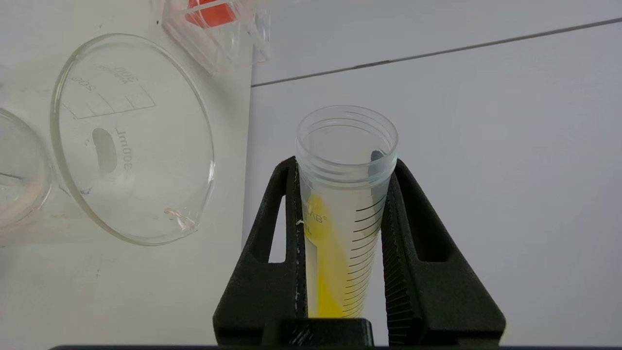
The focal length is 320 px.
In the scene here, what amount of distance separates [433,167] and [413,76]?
0.123 metres

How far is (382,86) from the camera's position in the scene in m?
0.405

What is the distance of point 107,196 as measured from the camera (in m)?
0.201

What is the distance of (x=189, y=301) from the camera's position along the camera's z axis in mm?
283

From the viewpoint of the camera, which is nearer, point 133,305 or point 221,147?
point 133,305

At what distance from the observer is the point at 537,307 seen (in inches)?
11.79

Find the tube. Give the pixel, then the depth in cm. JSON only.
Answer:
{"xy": [340, 228], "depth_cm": 11.2}

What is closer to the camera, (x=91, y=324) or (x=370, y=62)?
(x=91, y=324)

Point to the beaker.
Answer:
[130,140]

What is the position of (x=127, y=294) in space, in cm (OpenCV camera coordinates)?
(-13.1, 8.1, 22.1)

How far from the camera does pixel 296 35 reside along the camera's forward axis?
46.3 cm

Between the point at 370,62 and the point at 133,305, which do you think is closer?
the point at 133,305

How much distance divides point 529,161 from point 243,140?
0.333 meters

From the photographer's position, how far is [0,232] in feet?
0.503

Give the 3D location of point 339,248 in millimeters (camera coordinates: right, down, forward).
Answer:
(10, 26, 118)

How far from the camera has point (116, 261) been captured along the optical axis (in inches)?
8.48

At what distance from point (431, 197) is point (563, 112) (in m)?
0.167

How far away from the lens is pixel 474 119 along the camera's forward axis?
36.3cm

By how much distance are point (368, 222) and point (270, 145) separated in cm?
32.9
